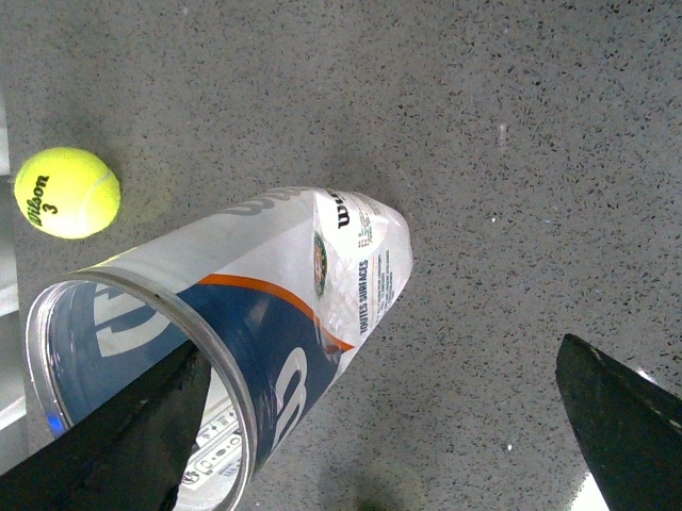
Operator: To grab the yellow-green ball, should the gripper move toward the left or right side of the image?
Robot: left
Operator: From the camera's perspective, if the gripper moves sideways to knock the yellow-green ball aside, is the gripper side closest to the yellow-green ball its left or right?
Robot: left
